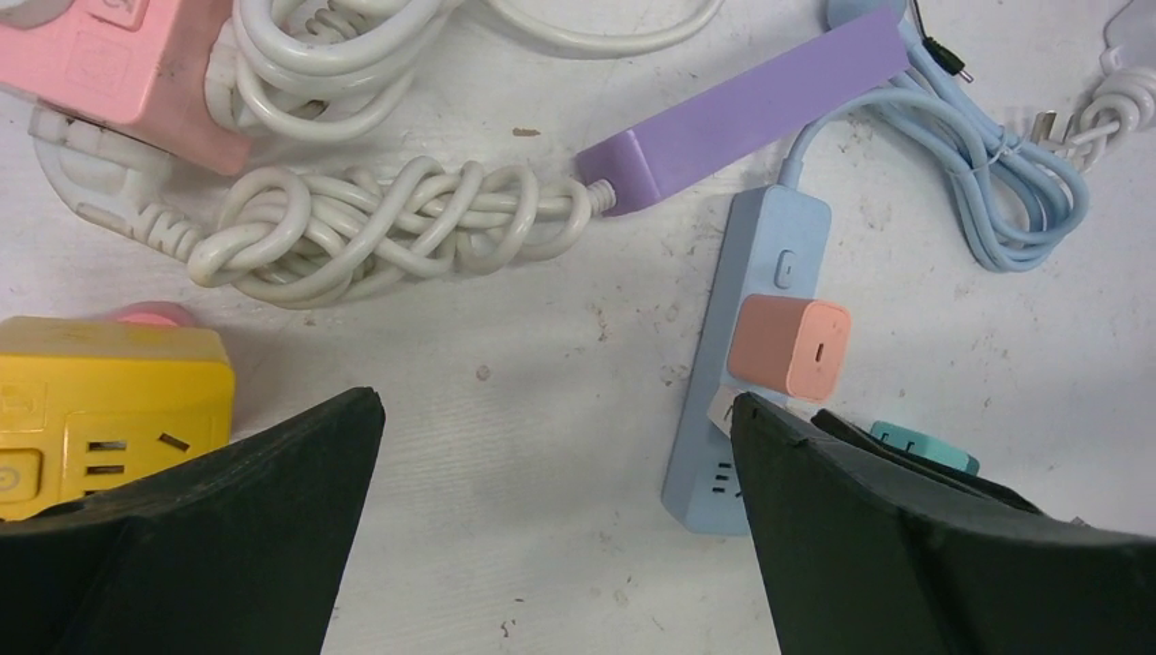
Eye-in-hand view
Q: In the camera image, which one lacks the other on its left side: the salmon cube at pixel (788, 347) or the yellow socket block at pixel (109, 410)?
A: the yellow socket block
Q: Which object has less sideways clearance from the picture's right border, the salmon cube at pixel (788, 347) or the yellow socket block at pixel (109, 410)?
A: the salmon cube
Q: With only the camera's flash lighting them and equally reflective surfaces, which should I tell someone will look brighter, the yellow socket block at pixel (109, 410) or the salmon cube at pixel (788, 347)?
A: the yellow socket block
